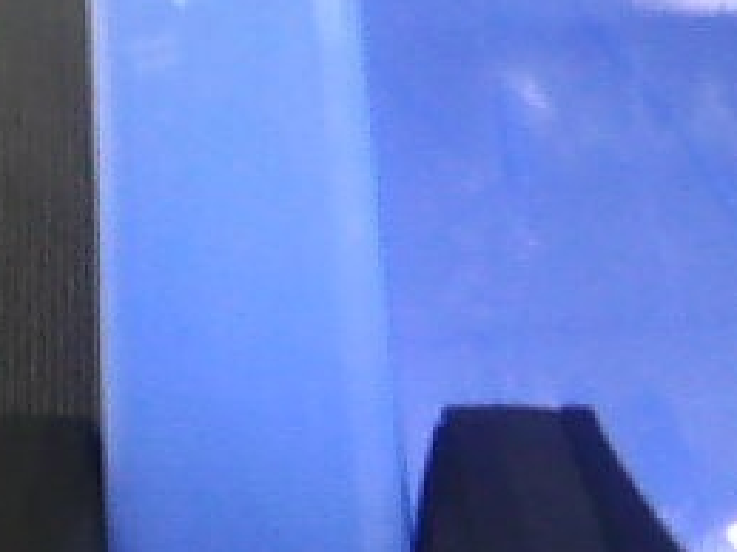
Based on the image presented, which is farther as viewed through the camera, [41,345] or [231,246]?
[41,345]

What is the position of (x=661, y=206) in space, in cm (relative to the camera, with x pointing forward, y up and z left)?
(28.7, 1.4, -5.8)

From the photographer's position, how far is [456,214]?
0.940 feet

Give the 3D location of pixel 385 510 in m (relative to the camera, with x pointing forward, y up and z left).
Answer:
(0.101, -0.016, -0.001)

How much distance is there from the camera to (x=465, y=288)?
0.283m

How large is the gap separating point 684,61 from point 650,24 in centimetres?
1.0

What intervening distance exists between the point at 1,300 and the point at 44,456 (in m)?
0.241

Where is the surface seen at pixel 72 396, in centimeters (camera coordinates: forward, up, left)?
(32.4, -2.8, 6.8)

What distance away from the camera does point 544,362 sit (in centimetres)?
27.9

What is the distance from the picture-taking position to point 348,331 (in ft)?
0.338

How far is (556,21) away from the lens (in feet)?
0.964

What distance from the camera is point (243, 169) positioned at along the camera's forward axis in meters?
0.105

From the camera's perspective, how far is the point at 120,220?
0.104 metres

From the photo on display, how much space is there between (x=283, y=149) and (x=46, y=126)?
24.4 cm

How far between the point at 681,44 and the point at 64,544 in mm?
228

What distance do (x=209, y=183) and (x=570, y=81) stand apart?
7.75 inches

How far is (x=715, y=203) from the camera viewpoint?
0.288 meters

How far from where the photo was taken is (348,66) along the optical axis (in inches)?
4.24

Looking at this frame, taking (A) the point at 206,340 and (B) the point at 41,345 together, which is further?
(B) the point at 41,345

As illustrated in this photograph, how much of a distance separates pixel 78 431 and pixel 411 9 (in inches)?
8.12
